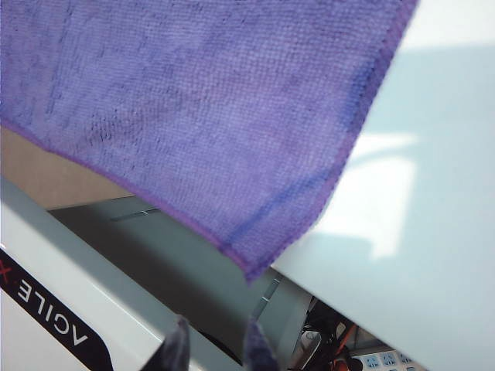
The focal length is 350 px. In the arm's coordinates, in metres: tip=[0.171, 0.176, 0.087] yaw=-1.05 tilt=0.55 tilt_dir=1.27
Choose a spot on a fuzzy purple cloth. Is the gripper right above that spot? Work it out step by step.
Fuzzy purple cloth: at (222, 108)
Where the gripper would land: (282, 258)
Gap right in the picture ≈ -0.030 m
Gap up in the picture ≈ 0.061 m
Picture right, in the arm's axes = (cos(yaw), sin(yaw)) = (cos(-1.05), sin(-1.05)) = (0.498, -0.867)
Picture up, in the arm's axes = (-sin(yaw), cos(yaw)) = (0.867, 0.498)
Move = gap right · picture right + gap up · picture up = -0.030 · (0.498, -0.867) + 0.061 · (0.867, 0.498) = (0.038, 0.056) m
Goal = tip + move = (0.171, 0.176) + (0.038, 0.056) = (0.209, 0.232) m
Distance to move = √(0.038² + 0.056²) = 0.068 m
Lined up (within 0.02 m)? 0.068 ≥ 0.02, so no
